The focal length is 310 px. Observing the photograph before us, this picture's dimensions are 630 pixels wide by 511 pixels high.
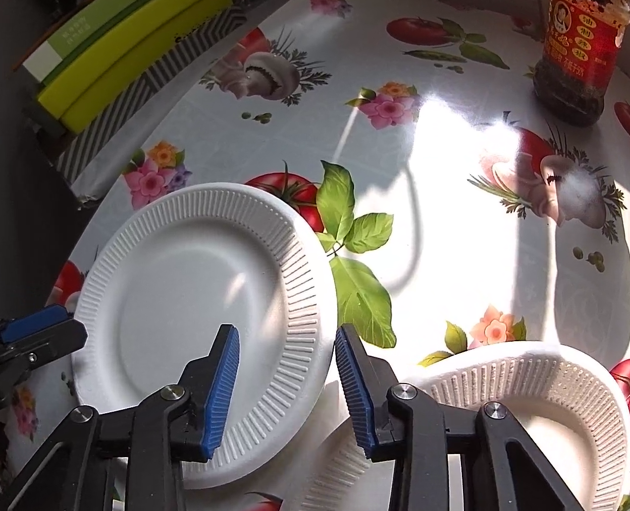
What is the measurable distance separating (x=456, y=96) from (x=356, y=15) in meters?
0.162

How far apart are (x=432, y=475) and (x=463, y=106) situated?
21.8 cm

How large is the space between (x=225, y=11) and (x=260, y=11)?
0.070 metres

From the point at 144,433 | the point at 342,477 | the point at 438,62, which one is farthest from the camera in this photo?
the point at 438,62

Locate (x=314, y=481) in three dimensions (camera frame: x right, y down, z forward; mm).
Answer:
(2, 89, 98)

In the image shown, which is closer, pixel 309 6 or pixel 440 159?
pixel 440 159

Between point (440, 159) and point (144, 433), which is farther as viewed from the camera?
point (440, 159)

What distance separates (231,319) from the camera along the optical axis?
0.152 m

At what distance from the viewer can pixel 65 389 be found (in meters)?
0.161

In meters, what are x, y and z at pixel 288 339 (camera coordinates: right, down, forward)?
(-0.011, 0.037, 0.134)

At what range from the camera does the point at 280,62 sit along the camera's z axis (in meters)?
0.233

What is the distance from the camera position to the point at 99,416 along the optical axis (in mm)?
61

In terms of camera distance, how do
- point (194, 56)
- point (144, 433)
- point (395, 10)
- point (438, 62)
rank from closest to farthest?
1. point (144, 433)
2. point (438, 62)
3. point (395, 10)
4. point (194, 56)

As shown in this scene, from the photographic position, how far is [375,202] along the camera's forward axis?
16.7 cm

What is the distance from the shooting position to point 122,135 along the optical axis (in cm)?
28.1

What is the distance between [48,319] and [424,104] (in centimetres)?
31.1

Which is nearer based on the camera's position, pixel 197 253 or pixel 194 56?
pixel 197 253

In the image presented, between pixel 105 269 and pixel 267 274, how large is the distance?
0.389 feet

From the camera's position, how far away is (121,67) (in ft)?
0.813

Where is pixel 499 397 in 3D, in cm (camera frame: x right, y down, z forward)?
(7.5, 5.6, 9.9)

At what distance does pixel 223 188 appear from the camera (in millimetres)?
176

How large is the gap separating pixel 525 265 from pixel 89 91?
0.405 m

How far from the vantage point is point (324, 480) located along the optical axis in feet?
0.324
